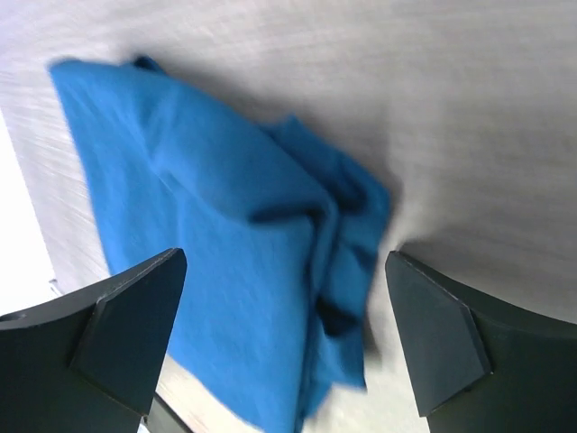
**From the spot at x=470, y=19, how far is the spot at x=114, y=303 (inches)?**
About 5.2 in, straight-line.

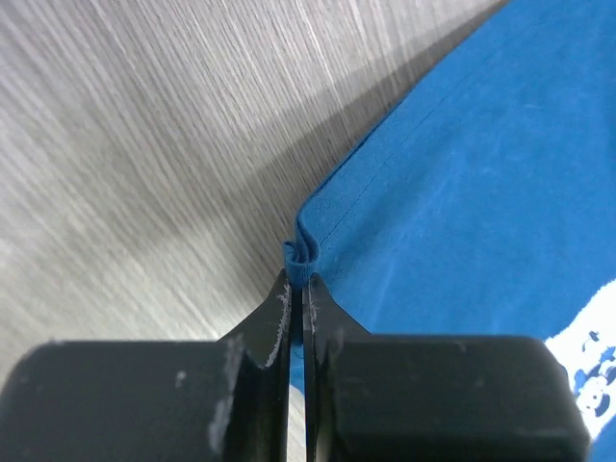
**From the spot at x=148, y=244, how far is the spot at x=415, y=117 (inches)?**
About 5.9 in, straight-line.

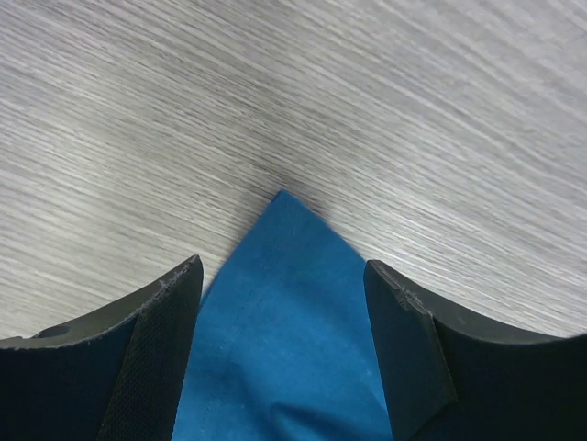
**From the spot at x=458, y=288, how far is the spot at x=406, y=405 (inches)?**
About 4.7 in, straight-line.

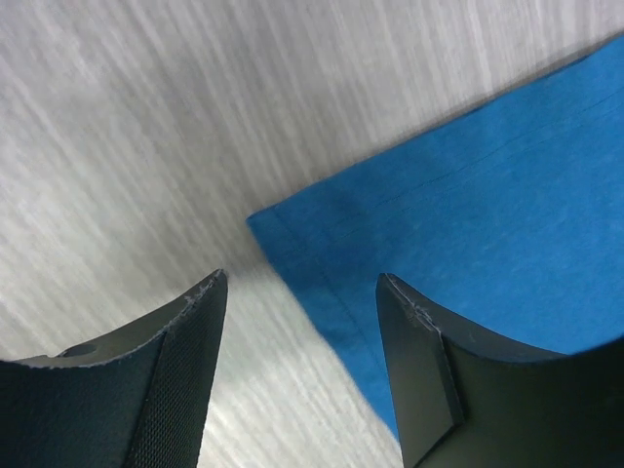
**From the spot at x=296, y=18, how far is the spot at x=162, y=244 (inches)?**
About 3.6 in, straight-line.

